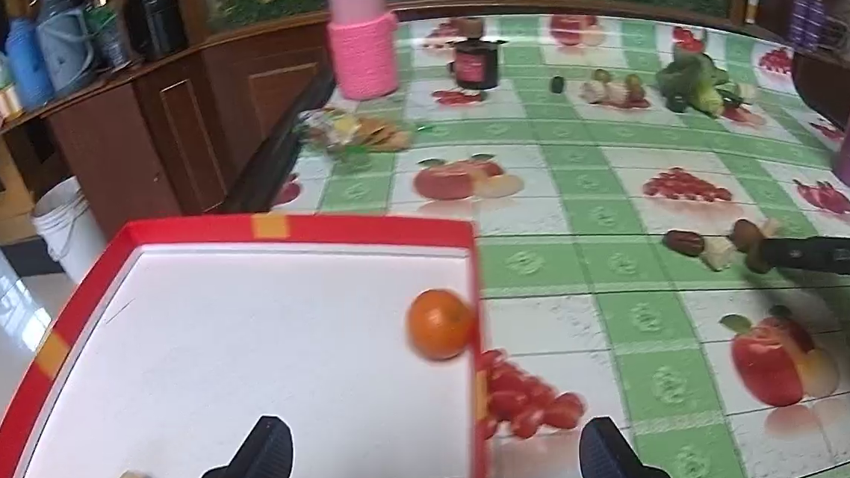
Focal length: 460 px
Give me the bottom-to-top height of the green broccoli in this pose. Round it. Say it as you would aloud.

six centimetres

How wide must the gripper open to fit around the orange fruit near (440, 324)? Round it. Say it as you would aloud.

three centimetres

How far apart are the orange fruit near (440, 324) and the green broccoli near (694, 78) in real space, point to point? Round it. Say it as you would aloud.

fifty centimetres

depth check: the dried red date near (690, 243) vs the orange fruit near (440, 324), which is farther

the dried red date

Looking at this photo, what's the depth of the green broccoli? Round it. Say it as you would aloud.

forty-seven centimetres

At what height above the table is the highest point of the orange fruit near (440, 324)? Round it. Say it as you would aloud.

four centimetres

